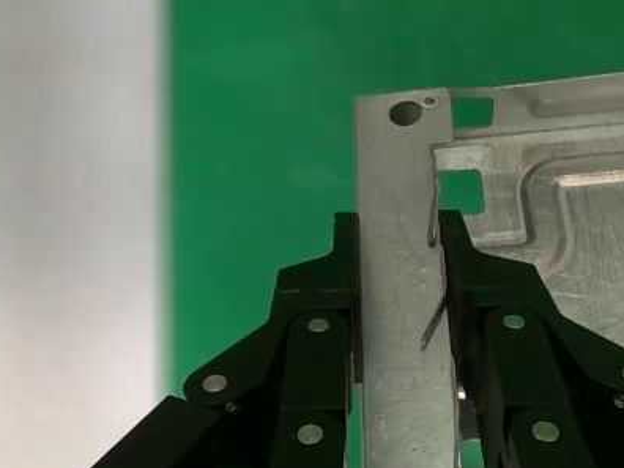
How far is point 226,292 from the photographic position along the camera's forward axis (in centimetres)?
27.5

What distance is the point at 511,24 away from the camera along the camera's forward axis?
258 millimetres

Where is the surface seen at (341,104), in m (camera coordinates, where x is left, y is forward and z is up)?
(-0.012, 0.275, 0.052)

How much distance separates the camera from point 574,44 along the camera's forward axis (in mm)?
248

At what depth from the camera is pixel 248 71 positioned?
0.29 metres

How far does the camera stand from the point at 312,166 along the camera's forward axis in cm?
27.4

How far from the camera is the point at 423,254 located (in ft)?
0.51

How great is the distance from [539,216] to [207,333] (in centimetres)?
14.2

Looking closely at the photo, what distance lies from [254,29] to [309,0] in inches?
1.06

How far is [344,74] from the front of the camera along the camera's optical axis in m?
0.28

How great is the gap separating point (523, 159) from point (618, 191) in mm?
27

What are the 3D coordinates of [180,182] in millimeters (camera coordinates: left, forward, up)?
(55, 293, 22)

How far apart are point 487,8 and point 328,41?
0.215 ft

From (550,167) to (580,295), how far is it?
0.04 metres

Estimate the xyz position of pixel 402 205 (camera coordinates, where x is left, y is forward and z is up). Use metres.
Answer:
(-0.022, 0.162, 0.007)

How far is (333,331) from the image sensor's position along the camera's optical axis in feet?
0.40

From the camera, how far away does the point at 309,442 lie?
0.10 m

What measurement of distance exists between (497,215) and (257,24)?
15.7 cm
